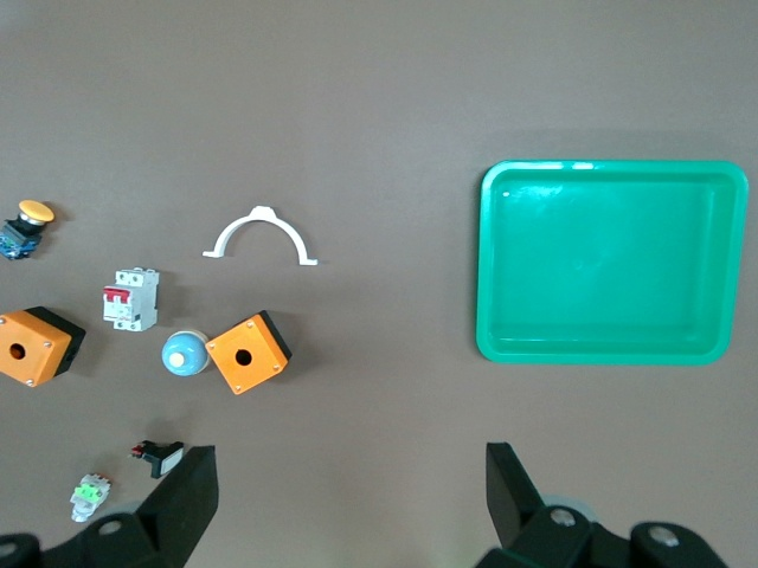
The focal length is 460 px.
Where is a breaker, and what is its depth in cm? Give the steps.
Location: (130, 301)
Edge pixels: (128, 330), (132, 270)
Apparent span = sqrt((132 - 128)**2 + (330 - 270)**2) = 60 px
Real span ~ 7.9 cm
Depth = focal length * real span / apparent span = 460 * 7.9 / 60 = 60.6 cm
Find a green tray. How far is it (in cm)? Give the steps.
Location: (609, 259)
Edge pixels: (611, 363), (613, 161)
Apparent span = sqrt((613 - 611)**2 + (363 - 161)**2) = 202 px
Real span ~ 26.3 cm
Depth = focal length * real span / apparent span = 460 * 26.3 / 202 = 59.9 cm
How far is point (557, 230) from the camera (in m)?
0.611
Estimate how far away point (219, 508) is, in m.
0.686
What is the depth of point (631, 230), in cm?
60.8
